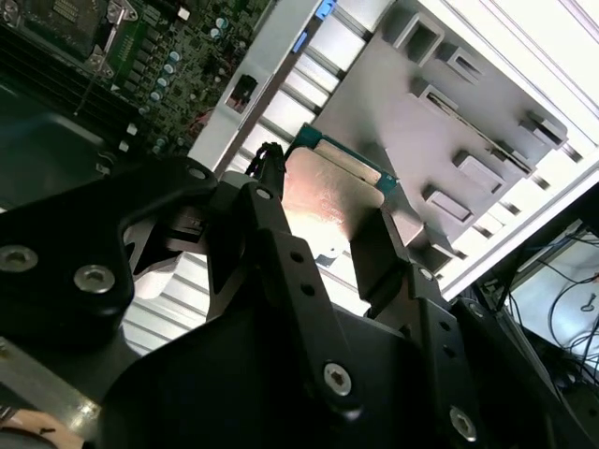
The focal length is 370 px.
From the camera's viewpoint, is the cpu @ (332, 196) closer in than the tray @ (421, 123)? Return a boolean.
True
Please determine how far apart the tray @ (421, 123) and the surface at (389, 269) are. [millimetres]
274
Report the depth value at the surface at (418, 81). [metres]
0.34
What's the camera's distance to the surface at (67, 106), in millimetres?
345
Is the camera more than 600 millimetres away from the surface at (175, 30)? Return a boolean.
False
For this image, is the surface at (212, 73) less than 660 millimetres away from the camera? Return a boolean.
True
